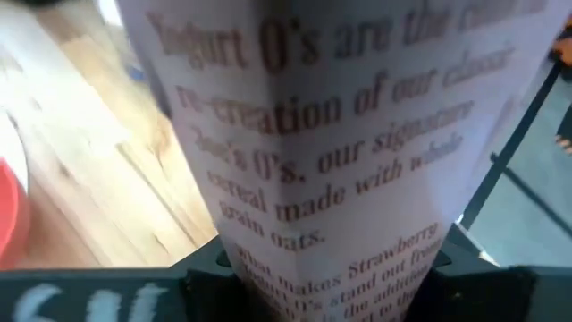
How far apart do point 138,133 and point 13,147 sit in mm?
124

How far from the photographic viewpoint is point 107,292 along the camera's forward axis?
0.114 feet

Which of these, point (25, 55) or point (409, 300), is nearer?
point (409, 300)

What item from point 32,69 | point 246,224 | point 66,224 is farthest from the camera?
point 32,69

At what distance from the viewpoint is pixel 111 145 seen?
34.7cm

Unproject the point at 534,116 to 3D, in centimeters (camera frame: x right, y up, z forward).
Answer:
(176.5, 33.1, 205.9)

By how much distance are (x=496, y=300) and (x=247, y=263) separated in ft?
0.15

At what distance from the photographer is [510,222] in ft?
5.13

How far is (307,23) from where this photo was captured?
3.2 cm

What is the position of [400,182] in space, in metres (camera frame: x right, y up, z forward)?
(0.018, -0.003, 0.048)

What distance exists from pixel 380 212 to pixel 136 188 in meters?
0.34

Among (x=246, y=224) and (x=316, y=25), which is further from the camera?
(x=246, y=224)

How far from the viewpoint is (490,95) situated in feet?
0.15

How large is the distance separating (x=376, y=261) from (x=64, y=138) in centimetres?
39.8

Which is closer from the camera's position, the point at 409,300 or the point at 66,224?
the point at 409,300

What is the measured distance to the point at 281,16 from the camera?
32 millimetres

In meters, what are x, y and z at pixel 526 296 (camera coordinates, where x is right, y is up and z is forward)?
(0.034, -0.019, 0.041)

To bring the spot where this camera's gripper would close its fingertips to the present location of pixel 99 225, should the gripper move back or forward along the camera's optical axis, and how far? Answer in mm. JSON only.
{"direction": "forward", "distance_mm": 197}

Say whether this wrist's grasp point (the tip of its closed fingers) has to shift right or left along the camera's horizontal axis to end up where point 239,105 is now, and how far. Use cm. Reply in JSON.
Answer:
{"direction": "left", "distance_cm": 1.7}

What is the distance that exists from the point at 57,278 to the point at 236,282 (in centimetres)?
3.6

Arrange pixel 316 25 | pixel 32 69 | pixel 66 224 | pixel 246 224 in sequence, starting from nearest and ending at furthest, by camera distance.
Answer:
pixel 316 25 → pixel 246 224 → pixel 66 224 → pixel 32 69

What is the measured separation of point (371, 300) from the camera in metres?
0.06

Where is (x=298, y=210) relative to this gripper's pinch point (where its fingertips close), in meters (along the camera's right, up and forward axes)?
(-0.009, 0.011, -0.064)

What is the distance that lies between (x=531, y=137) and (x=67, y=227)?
8.205 ft

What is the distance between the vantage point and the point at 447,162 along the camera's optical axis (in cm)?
5.0

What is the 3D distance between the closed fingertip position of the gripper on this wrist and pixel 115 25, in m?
0.30

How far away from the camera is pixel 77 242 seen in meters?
0.29
